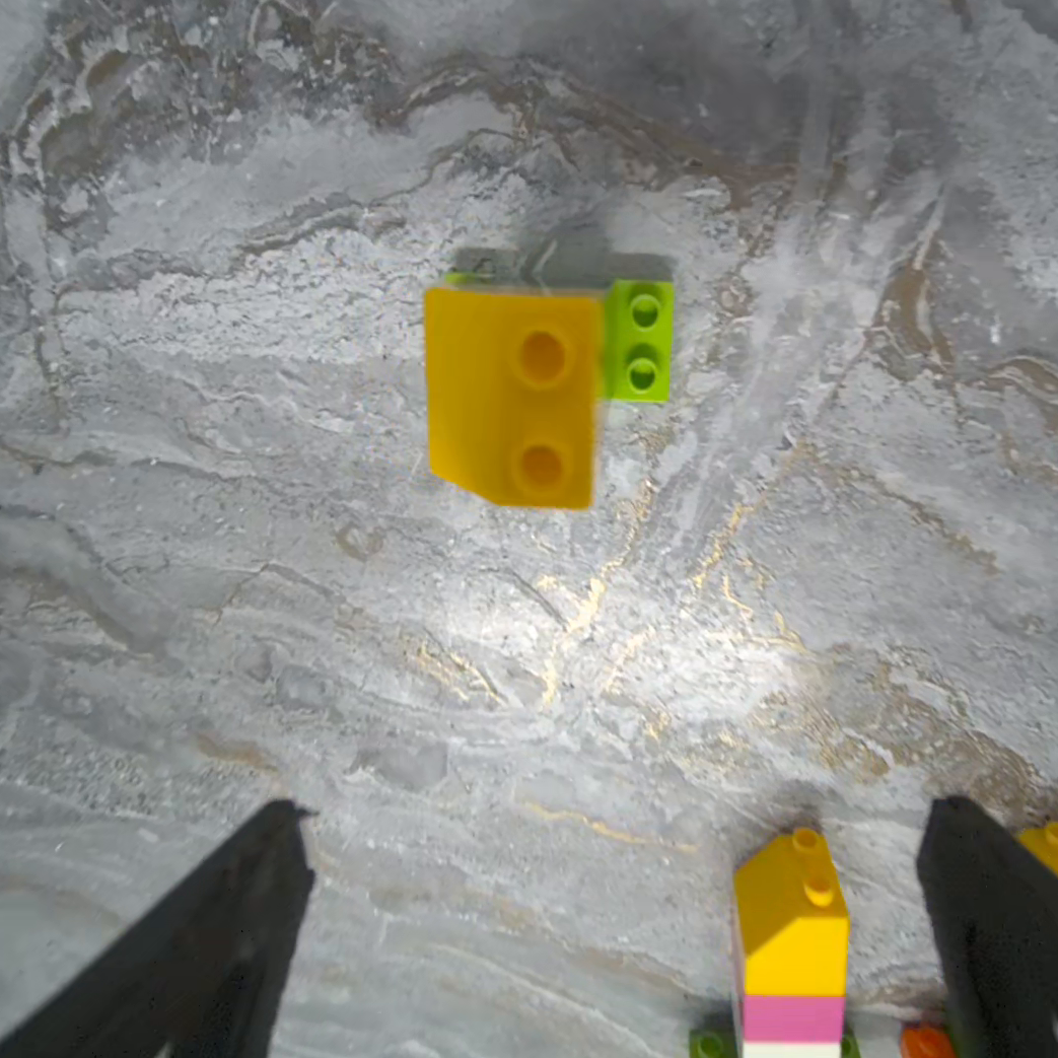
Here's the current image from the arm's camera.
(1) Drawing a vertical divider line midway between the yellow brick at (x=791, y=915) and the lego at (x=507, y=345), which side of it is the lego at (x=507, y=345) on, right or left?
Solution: Left
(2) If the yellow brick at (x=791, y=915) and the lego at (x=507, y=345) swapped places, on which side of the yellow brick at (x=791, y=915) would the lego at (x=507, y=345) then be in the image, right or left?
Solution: Right
